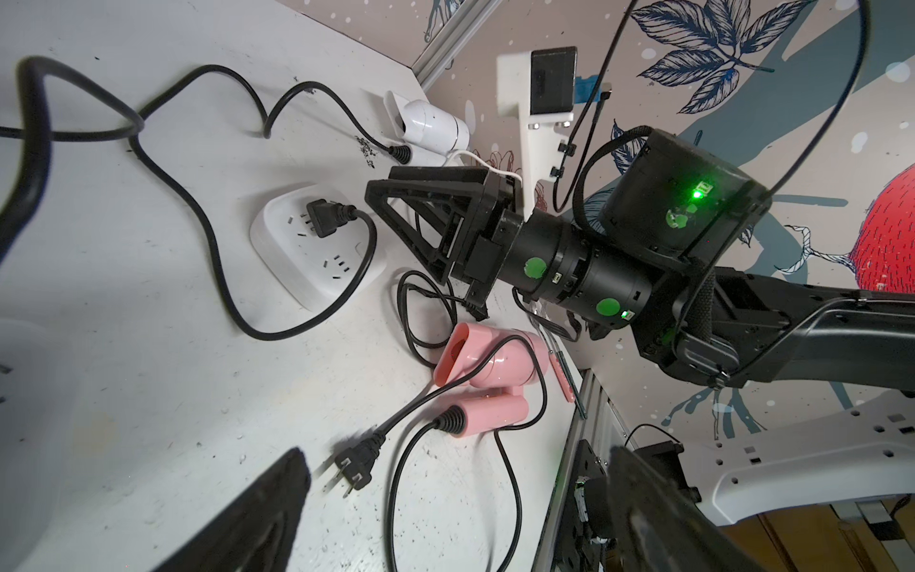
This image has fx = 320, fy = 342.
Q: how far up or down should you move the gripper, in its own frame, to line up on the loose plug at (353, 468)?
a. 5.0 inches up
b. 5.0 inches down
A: b.
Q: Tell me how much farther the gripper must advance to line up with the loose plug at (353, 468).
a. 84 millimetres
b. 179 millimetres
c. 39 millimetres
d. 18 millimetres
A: a.
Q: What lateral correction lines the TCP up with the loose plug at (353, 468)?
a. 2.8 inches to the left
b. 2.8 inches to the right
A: a.
